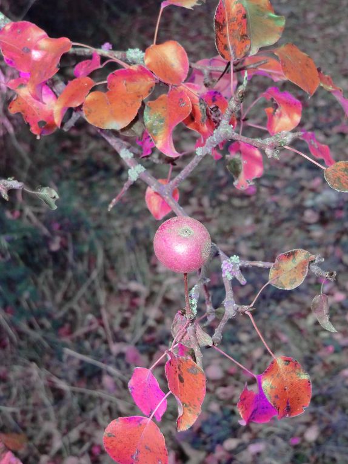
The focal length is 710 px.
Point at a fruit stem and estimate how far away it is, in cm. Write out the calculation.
Pixel: (187, 299)
Endpoints: (184, 272), (190, 319)
Span in the image = √((190 - 184)² + (319 - 272)²) = 47 px
Actual span ≈ 3.0 cm
Distance = focal length · actual span / span in the image = 710 · 3.0 / 47 = 45.3 cm
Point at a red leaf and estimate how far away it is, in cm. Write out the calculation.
Pixel: (186, 389)
Endpoints: (181, 357), (191, 425)
Span in the image = √((191 - 181)² + (425 - 357)²) = 69 px
Actual span ≈ 4.1 cm
Distance = focal length · actual span / span in the image = 710 · 4.1 / 69 = 42.2 cm
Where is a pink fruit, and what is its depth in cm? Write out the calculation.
Pixel: (182, 244)
Endpoints: (155, 233), (208, 255)
Span in the image = √((208 - 155)² + (255 - 233)²) = 57 px
Actual span ≈ 3.7 cm
Distance = focal length · actual span / span in the image = 710 · 3.7 / 57 = 46.1 cm
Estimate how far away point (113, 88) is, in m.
0.500
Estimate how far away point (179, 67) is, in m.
0.491
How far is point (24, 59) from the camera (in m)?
0.519
